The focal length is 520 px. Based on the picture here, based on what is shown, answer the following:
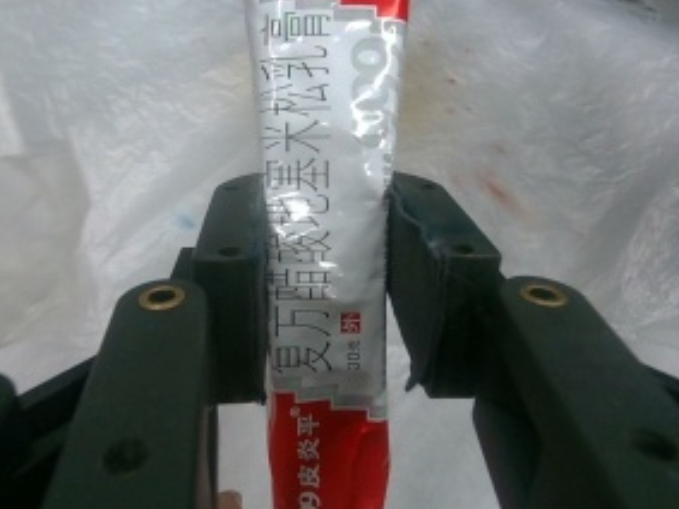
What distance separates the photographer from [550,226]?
253 millimetres

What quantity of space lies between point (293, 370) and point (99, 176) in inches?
7.06

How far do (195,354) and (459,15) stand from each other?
35.3cm

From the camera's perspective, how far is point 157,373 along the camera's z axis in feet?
0.194

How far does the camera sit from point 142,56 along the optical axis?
0.286 metres

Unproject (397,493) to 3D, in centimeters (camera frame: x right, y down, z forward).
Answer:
(1.9, 7.9, 17.4)

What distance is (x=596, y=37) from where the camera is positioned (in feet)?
1.094

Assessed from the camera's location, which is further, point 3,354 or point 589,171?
point 589,171

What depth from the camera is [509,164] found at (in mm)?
275

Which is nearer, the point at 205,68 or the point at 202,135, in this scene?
the point at 202,135

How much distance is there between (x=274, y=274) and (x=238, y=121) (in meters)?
0.189

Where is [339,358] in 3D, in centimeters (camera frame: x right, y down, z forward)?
(0.0, 1.9, 9.5)

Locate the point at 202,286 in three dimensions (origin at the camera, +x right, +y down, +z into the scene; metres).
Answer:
(-0.021, 0.005, 0.077)

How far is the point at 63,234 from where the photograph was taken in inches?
8.29

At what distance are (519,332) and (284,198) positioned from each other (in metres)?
0.046

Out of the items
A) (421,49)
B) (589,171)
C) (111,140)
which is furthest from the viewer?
(421,49)

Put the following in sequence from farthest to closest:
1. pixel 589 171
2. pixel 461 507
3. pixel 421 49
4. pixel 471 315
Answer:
pixel 421 49 → pixel 589 171 → pixel 461 507 → pixel 471 315

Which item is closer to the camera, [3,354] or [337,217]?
[337,217]

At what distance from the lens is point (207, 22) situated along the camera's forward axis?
31.3 centimetres

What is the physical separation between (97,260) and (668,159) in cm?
26.3

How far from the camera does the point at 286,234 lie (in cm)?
9.5

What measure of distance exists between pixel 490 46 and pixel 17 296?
30.3cm

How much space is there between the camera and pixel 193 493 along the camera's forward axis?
0.046m
